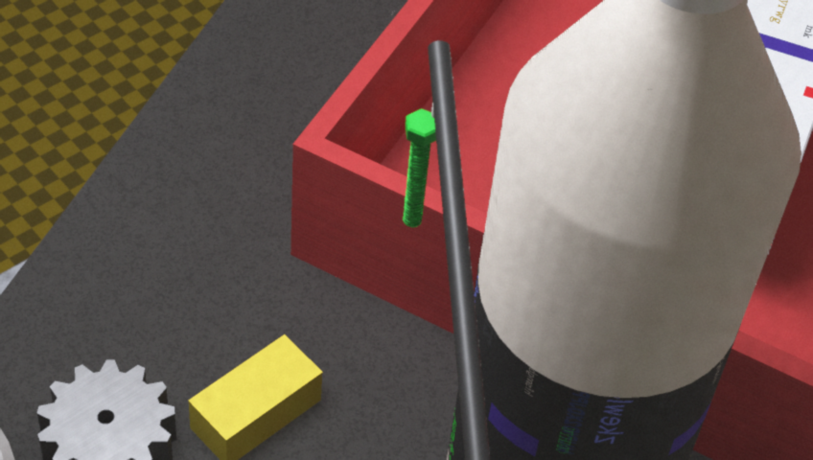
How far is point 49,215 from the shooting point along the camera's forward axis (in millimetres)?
1895

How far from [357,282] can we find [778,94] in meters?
0.298

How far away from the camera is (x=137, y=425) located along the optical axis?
2.217 feet

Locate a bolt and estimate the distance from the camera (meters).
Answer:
(418, 164), 0.418 meters

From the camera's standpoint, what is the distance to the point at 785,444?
676 mm

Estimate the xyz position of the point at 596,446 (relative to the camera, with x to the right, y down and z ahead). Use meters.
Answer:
(0.062, 0.071, 0.561)

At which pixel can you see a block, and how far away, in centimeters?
[255,400], 68.5 centimeters

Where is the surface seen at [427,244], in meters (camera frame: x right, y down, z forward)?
(0.008, 0.006, 0.702)

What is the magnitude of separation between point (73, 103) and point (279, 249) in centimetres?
129.3

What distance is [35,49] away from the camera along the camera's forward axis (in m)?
2.048

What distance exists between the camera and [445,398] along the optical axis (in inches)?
28.24

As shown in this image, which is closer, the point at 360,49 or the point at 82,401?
the point at 82,401

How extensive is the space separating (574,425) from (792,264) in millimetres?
251

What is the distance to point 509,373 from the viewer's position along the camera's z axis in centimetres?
55.5

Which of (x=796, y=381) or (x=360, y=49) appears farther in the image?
(x=360, y=49)

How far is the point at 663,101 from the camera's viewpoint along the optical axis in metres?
0.460

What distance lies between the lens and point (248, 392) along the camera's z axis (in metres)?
0.687

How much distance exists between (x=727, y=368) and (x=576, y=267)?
0.613 feet

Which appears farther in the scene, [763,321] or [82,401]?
[763,321]
